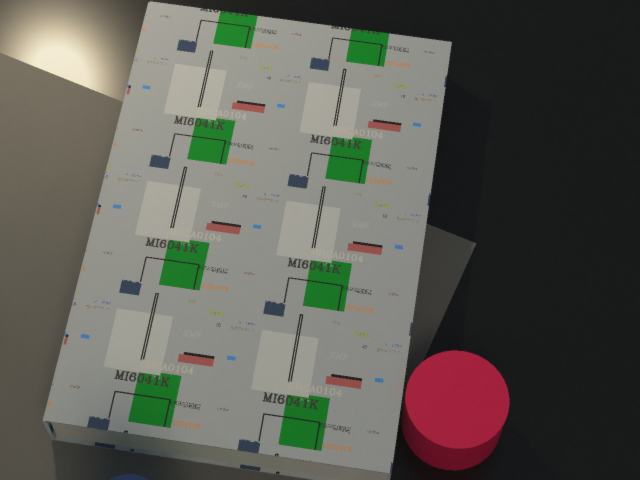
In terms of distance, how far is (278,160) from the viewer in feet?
2.538

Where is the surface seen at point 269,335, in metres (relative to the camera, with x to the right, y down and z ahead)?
(-0.025, 0.047, 0.730)

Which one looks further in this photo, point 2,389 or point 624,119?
point 624,119

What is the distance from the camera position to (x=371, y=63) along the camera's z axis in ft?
2.627

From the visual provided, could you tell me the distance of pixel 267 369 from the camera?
72.2cm

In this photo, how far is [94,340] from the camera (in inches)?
28.65

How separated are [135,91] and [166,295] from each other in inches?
4.77

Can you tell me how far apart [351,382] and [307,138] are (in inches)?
5.44

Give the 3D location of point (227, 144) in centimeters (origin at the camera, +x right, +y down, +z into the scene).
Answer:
(-4.8, -5.0, 77.8)

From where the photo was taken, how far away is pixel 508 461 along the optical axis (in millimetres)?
733

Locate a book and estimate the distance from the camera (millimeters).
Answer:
(256,247), 751 millimeters

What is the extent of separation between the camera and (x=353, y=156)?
77.5cm

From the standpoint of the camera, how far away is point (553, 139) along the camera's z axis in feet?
2.675

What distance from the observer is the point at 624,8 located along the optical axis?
0.854 m

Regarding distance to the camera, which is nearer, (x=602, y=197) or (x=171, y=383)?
(x=171, y=383)

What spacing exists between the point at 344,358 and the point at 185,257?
0.317 ft

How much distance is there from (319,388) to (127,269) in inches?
4.54
